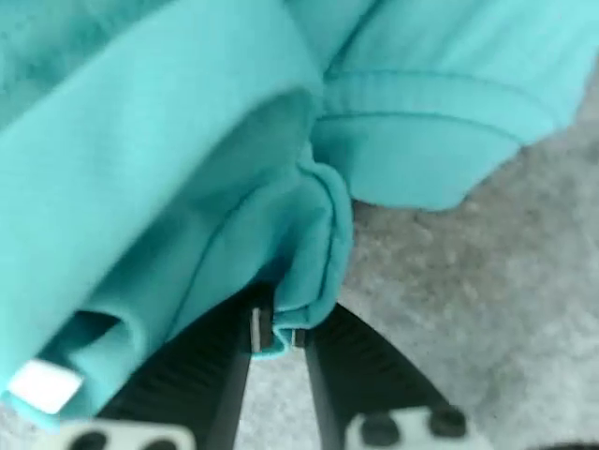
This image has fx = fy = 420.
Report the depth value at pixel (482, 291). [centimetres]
12.9 centimetres
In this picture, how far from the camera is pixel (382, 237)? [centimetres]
11.6 centimetres
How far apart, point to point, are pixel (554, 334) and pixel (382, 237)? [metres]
0.075 metres
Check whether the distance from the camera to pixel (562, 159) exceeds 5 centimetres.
yes
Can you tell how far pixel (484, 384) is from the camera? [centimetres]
15.2 centimetres
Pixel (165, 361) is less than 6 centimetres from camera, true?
no
